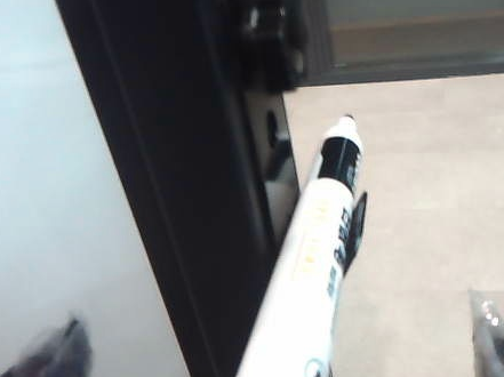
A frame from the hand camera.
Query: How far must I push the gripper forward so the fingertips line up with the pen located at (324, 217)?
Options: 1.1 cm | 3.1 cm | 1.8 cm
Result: 3.1 cm
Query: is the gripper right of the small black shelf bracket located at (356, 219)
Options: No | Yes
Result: No
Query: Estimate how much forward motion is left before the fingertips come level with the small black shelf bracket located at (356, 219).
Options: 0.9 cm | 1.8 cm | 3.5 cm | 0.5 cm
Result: 3.5 cm
